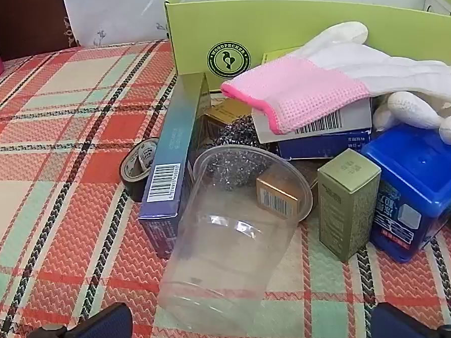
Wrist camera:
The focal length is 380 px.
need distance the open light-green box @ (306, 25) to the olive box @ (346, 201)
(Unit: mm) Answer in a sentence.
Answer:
distance from the open light-green box @ (306, 25) to the olive box @ (346, 201) is roughly 171 millimeters
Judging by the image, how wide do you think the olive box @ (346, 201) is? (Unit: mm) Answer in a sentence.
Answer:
A gripper closing on the olive box @ (346, 201) needs an opening of about 29 millimeters.
